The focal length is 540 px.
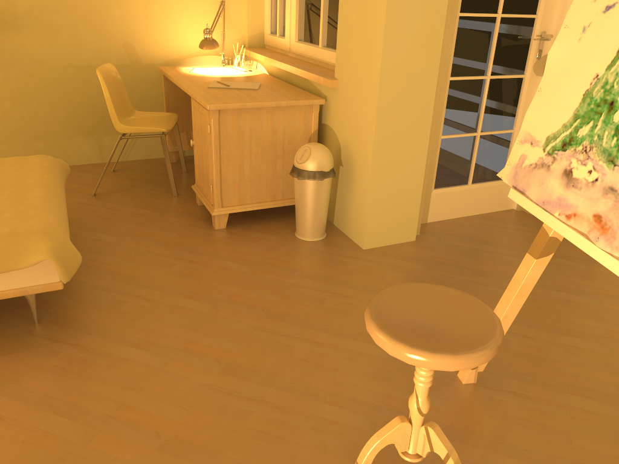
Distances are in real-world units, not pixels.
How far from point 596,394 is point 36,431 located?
6.26 ft

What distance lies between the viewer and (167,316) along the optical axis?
7.45ft

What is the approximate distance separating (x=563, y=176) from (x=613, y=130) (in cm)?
19

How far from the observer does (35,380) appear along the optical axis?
6.17 feet

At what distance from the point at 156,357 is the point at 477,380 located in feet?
3.95

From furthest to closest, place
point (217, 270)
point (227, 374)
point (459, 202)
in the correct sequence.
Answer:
point (459, 202) → point (217, 270) → point (227, 374)

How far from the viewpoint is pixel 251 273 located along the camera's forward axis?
2.64 metres

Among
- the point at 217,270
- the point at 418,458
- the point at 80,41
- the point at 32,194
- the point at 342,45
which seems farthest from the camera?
the point at 80,41

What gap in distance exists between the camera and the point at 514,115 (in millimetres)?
3276

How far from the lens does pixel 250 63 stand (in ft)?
12.6

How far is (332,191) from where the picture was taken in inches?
125

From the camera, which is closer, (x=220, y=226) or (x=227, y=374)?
(x=227, y=374)

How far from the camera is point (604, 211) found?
134cm

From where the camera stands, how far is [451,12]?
2788mm

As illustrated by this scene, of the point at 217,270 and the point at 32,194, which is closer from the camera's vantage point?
the point at 32,194

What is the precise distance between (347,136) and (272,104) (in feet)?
1.44

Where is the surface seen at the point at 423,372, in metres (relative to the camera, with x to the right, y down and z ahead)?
(0.30, 0.37, 1.41)

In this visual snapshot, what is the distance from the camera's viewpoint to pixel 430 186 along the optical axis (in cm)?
320

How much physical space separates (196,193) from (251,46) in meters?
1.51

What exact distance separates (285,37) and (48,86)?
5.58 ft

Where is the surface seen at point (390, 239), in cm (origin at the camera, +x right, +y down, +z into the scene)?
(45, 4, 298)

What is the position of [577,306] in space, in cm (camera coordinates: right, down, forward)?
(124, 34, 249)

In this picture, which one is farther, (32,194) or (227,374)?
(32,194)
